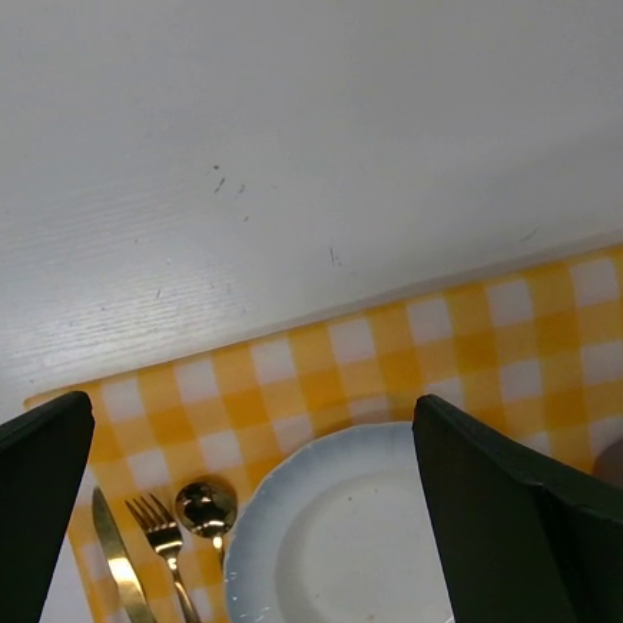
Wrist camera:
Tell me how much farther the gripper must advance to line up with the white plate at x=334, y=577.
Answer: 35 millimeters.
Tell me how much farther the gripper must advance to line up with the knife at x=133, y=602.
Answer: 25 millimeters.
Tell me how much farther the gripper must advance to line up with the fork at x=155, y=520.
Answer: 66 millimeters.
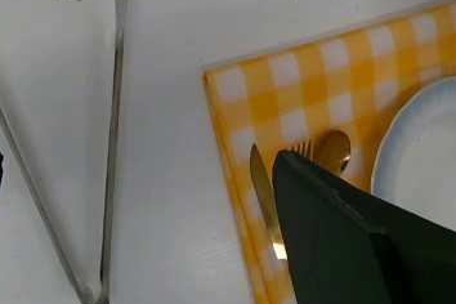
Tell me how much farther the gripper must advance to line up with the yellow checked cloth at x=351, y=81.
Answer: 220 millimeters.
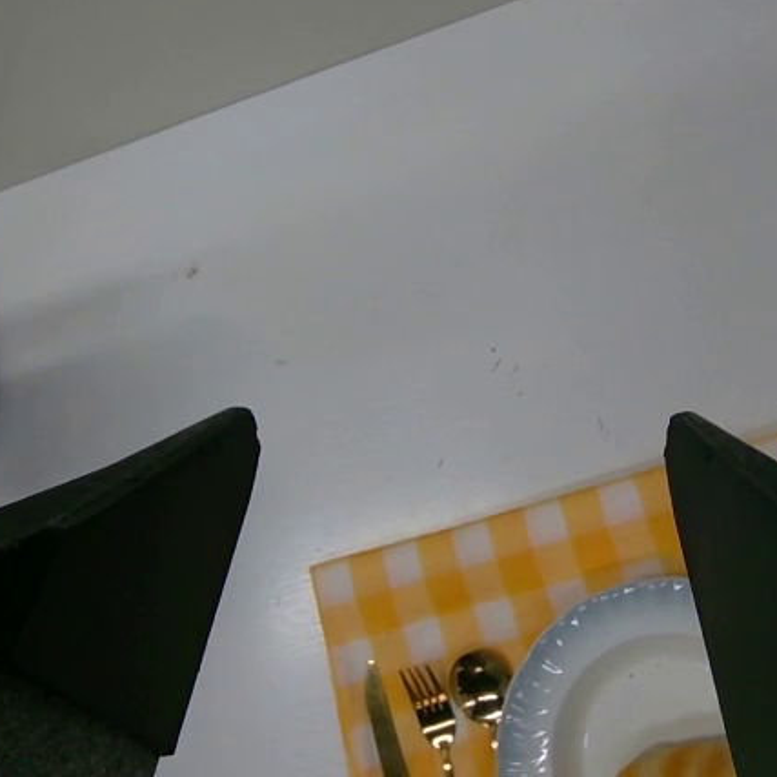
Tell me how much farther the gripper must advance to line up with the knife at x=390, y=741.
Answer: 13 millimeters.
